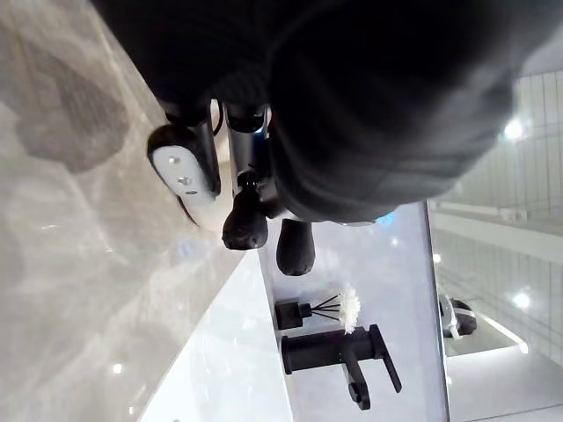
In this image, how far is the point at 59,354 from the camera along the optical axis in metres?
0.099

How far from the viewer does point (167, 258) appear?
17.4cm

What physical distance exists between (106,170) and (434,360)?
617 millimetres

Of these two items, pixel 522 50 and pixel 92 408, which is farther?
pixel 92 408

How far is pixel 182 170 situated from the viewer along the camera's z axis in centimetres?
9.6

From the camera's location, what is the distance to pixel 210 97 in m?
0.075

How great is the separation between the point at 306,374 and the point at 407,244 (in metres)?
0.315

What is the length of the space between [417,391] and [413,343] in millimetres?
107

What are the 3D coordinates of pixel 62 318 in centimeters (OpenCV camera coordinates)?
(-8.7, 3.8, 10.1)

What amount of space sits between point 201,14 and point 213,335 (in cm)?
38.2

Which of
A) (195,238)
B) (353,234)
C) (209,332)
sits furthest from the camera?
(353,234)

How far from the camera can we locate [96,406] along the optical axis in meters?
0.116

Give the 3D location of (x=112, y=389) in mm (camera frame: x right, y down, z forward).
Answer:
(-85, 81, 125)

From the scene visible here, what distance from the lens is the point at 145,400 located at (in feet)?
0.493

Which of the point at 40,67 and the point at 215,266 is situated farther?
the point at 215,266

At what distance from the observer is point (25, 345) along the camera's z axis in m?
0.087

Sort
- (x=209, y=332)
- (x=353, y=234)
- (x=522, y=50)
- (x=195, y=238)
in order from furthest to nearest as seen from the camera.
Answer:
(x=353, y=234) > (x=209, y=332) > (x=195, y=238) > (x=522, y=50)

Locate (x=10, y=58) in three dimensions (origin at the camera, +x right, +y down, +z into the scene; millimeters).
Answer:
(-94, -54, 86)

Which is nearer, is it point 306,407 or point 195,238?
point 195,238

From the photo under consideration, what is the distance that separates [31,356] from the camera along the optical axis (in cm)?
8.9

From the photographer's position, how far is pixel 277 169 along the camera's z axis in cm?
7.8

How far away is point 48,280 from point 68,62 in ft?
0.284

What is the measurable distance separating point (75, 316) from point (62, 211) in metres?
0.043
